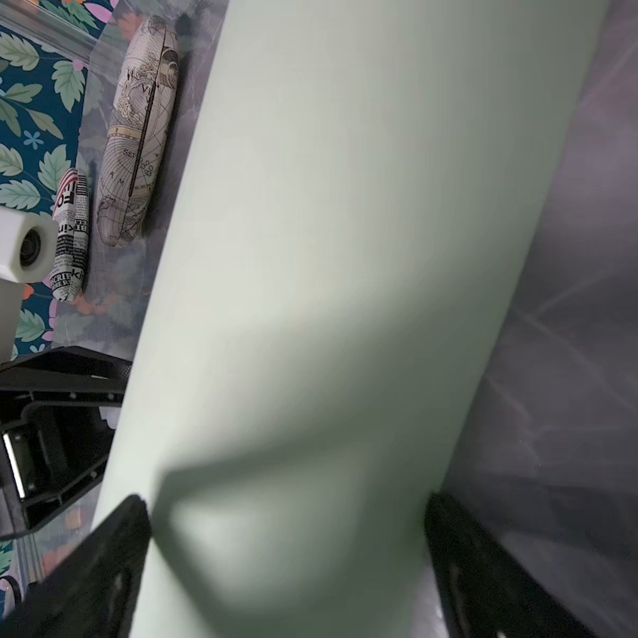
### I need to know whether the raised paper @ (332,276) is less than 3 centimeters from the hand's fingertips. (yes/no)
no

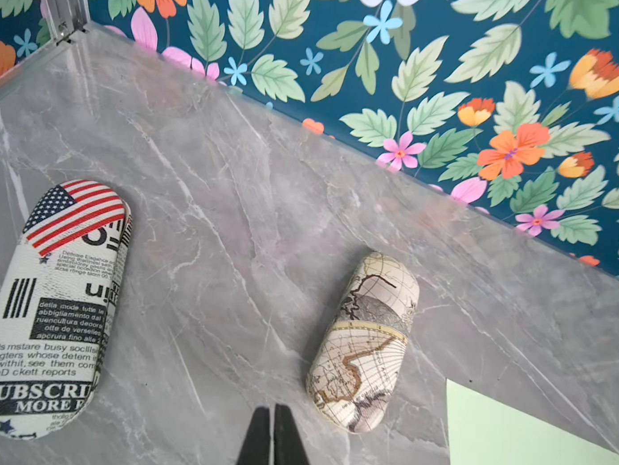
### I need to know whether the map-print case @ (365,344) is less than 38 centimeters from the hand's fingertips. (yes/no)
yes

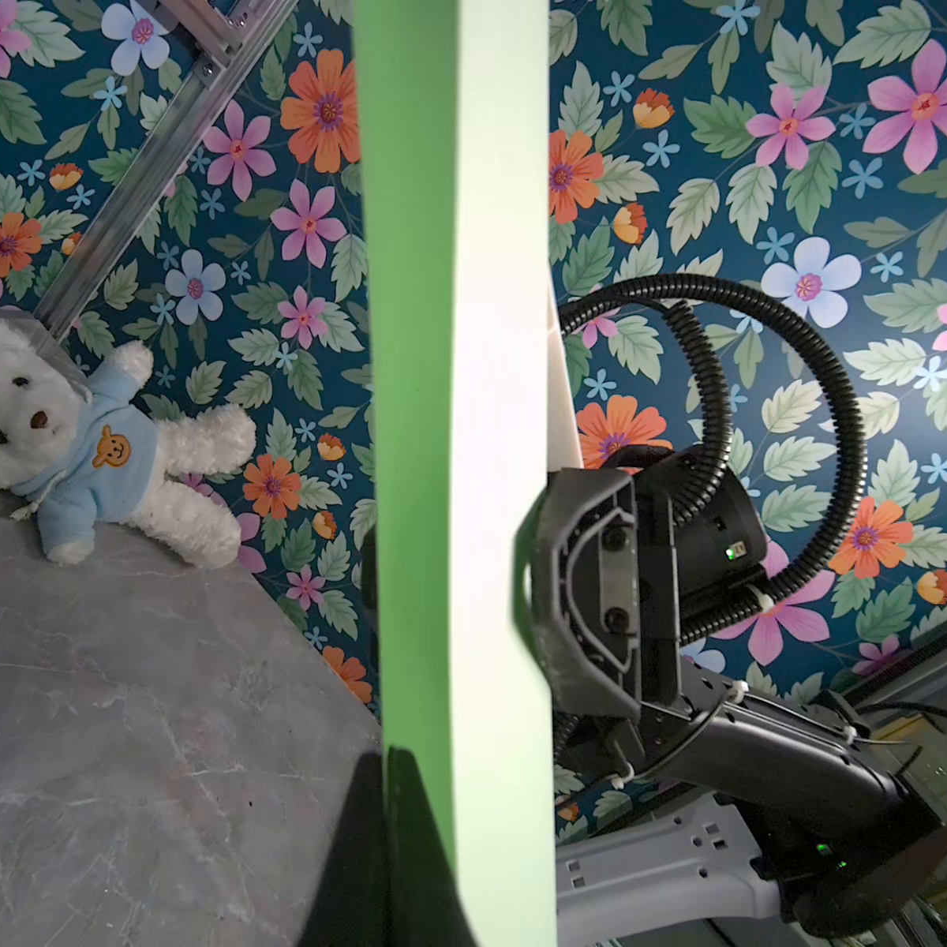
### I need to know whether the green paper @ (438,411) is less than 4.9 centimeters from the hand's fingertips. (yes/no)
no

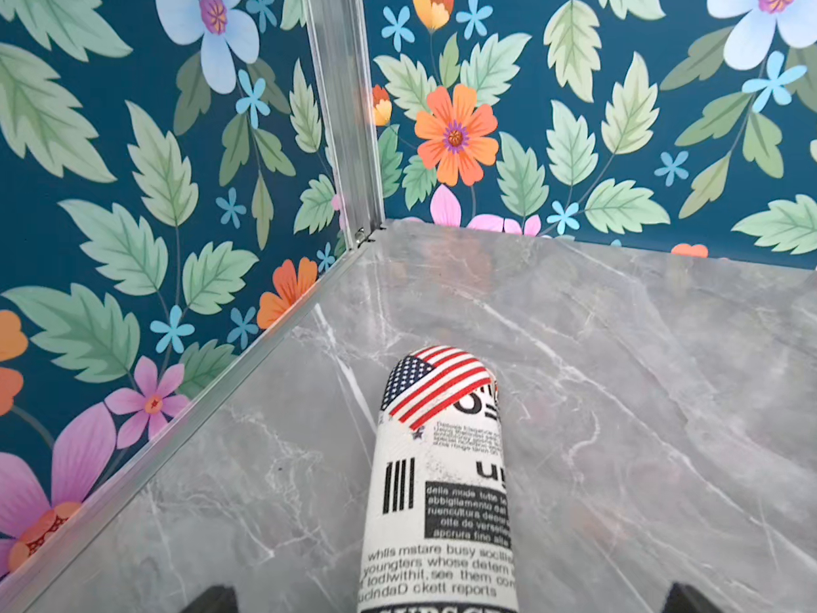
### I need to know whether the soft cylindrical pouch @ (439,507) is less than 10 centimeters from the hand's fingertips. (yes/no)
yes

